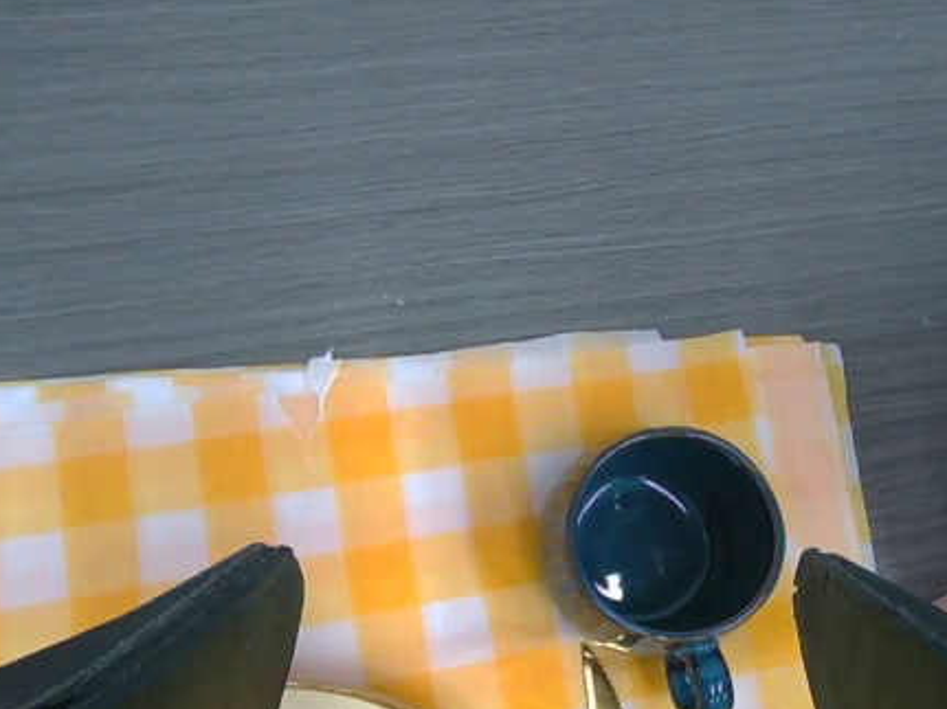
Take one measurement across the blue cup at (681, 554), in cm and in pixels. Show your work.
Real span ≈ 8.0 cm
Opposite edges: (608, 643), (754, 467)
Span in the image = √((754 - 608)² + (643 - 467)²) = 229 px
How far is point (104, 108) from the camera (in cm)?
35.8
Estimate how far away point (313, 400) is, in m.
0.342
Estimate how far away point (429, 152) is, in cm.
37.7
